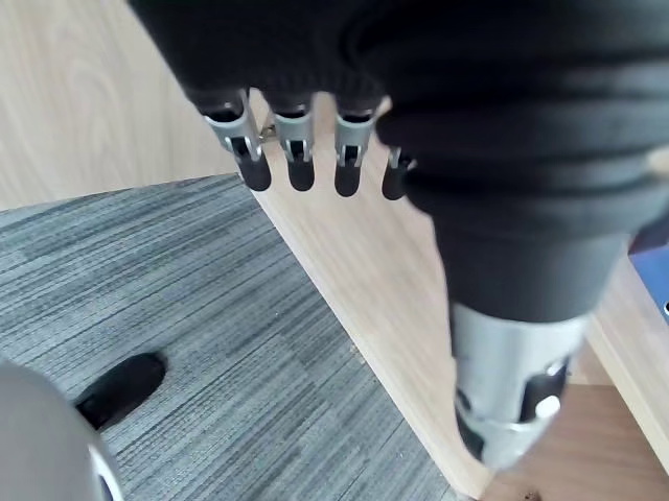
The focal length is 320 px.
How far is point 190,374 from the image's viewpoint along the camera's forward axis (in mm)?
508

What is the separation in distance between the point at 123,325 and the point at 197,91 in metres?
0.530

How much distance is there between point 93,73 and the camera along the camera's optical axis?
10.66 inches

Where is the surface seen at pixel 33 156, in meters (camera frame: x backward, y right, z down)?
(-0.335, -0.329, -0.110)

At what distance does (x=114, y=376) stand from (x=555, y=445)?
77.9cm

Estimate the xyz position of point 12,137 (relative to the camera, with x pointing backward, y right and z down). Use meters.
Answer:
(-0.297, -0.316, -0.116)

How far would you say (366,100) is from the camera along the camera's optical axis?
7.9 centimetres

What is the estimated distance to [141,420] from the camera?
1.526 ft

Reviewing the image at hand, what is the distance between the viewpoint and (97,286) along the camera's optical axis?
48.3 centimetres

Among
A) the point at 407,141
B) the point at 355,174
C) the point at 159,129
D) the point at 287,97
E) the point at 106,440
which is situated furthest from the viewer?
the point at 106,440

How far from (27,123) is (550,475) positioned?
88.9 cm

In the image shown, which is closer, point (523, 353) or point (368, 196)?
point (523, 353)

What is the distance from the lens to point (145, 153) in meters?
0.416

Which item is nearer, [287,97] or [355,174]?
[287,97]

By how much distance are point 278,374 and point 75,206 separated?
42.6cm

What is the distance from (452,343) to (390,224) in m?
0.637

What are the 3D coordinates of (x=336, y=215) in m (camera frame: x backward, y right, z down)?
(-0.639, -0.013, -0.089)

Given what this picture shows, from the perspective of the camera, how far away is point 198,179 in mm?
596

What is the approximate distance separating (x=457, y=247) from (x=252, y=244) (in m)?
0.591

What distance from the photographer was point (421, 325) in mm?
666

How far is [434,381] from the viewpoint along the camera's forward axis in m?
0.645

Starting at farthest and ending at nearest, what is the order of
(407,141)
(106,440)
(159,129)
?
(106,440)
(159,129)
(407,141)

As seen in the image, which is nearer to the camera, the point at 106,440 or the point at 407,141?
the point at 407,141
